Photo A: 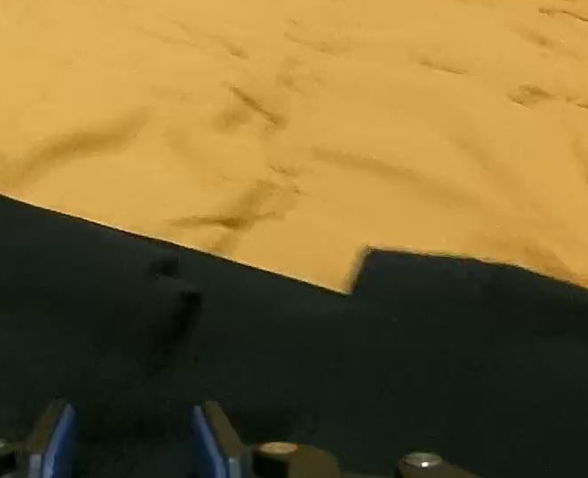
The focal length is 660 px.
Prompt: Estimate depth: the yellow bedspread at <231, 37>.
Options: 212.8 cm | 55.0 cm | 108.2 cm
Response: 55.0 cm

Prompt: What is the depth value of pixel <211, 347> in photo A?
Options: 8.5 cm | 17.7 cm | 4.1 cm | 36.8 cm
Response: 17.7 cm

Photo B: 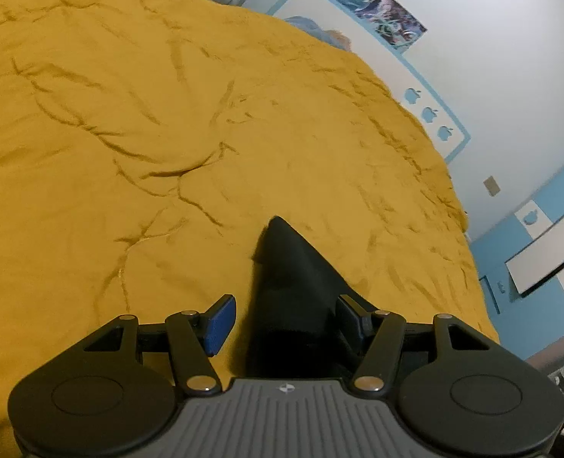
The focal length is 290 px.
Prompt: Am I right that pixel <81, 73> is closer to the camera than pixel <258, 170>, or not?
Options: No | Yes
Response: Yes

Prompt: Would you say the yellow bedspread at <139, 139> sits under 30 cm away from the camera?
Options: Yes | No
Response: Yes

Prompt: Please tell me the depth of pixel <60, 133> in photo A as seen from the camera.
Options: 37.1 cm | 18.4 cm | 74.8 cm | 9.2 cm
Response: 37.1 cm

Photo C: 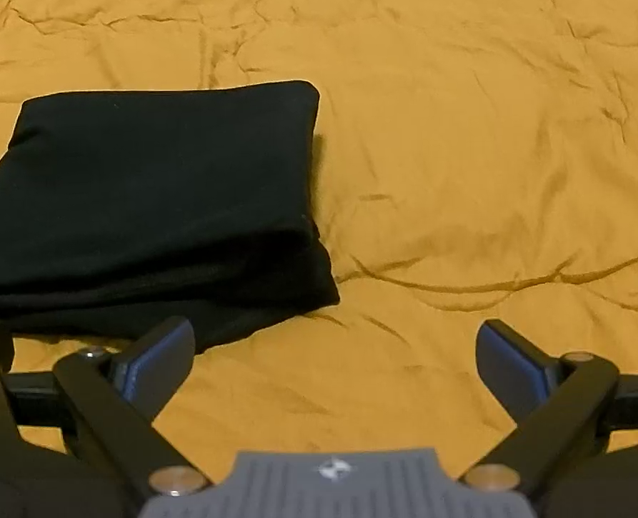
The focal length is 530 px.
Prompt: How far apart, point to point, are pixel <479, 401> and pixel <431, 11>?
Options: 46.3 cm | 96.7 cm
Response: 46.3 cm

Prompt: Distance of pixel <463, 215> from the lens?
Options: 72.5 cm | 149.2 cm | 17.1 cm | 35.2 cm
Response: 35.2 cm

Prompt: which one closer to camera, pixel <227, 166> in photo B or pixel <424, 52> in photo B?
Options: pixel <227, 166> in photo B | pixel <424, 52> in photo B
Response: pixel <227, 166> in photo B

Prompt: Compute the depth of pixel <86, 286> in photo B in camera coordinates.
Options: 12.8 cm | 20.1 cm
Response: 12.8 cm

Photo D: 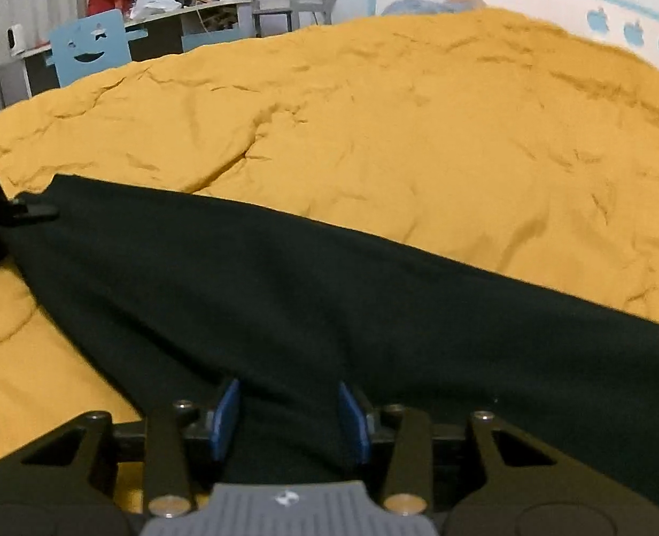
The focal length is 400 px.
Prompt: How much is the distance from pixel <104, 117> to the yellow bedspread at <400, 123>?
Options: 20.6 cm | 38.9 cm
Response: 38.9 cm

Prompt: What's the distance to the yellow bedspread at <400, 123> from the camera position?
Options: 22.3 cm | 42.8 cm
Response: 42.8 cm

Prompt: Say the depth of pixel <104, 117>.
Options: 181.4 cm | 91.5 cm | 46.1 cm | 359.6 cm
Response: 46.1 cm

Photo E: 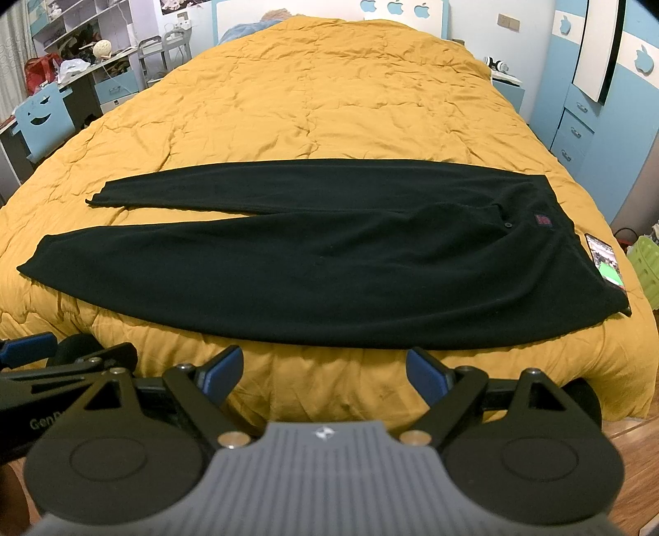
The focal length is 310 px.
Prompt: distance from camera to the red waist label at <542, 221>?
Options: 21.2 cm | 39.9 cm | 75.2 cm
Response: 39.9 cm

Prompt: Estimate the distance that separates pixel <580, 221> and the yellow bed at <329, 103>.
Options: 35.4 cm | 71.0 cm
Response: 71.0 cm

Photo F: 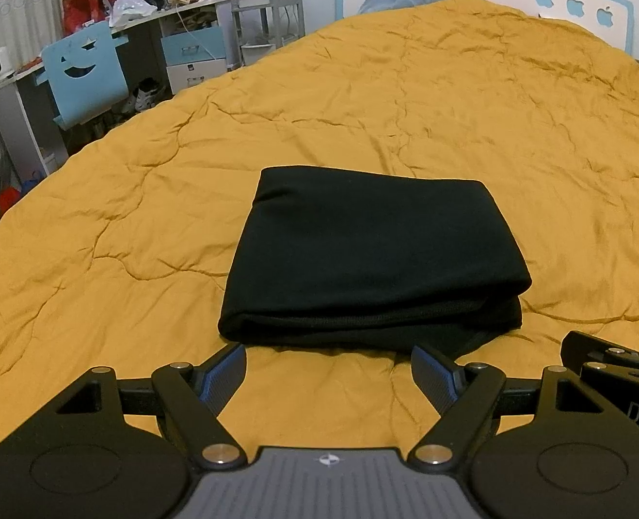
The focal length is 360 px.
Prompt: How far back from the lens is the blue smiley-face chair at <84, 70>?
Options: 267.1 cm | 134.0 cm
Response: 134.0 cm

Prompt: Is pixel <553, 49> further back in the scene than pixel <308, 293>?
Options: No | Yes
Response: Yes

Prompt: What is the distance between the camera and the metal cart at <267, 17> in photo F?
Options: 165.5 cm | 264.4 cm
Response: 165.5 cm

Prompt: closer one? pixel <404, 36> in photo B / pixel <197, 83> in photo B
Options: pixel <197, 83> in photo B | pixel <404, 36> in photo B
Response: pixel <197, 83> in photo B

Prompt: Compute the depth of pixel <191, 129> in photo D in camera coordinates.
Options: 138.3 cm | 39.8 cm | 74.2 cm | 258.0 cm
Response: 39.8 cm

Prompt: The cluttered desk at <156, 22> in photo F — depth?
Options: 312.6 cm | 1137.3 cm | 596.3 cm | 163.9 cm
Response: 163.9 cm

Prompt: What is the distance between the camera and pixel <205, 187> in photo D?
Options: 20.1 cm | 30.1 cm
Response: 30.1 cm

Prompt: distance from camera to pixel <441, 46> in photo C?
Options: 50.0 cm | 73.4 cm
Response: 50.0 cm

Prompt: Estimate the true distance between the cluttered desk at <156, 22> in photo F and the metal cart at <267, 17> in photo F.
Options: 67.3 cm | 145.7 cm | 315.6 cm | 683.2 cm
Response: 67.3 cm

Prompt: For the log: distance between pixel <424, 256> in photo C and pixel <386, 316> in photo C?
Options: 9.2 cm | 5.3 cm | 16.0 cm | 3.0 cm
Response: 5.3 cm

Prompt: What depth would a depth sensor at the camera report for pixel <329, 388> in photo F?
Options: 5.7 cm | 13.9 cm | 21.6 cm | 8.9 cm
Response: 21.6 cm

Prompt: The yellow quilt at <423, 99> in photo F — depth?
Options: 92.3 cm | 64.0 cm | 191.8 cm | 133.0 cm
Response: 64.0 cm

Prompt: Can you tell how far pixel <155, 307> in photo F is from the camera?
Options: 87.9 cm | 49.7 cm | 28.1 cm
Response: 28.1 cm

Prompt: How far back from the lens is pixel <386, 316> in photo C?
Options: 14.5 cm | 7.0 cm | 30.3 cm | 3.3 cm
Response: 30.3 cm

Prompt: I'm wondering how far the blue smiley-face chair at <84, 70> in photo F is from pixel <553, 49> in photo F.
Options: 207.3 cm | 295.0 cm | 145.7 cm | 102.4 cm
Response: 207.3 cm

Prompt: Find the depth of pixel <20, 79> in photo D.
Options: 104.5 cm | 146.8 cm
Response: 146.8 cm

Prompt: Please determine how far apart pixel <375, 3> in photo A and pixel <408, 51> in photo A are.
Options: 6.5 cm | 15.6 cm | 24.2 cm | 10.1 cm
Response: 15.6 cm

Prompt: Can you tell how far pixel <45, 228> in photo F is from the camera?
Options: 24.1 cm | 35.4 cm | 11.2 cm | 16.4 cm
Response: 35.4 cm

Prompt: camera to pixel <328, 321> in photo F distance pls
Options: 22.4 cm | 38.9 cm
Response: 22.4 cm

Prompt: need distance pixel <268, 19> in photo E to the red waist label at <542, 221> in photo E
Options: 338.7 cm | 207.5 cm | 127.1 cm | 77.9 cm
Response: 207.5 cm

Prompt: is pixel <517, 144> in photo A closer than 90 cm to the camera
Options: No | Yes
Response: Yes

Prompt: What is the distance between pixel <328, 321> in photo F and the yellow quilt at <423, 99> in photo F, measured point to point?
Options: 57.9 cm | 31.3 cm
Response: 57.9 cm

